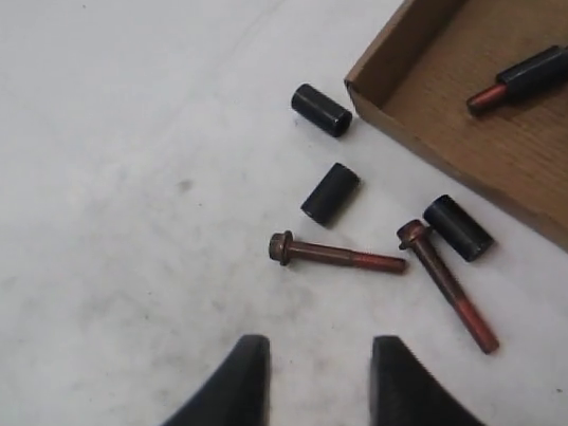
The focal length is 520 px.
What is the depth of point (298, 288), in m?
0.287
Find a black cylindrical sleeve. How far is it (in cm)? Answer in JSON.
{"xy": [331, 192], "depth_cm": 28.1}
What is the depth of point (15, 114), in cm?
36.6
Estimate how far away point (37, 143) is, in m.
0.356
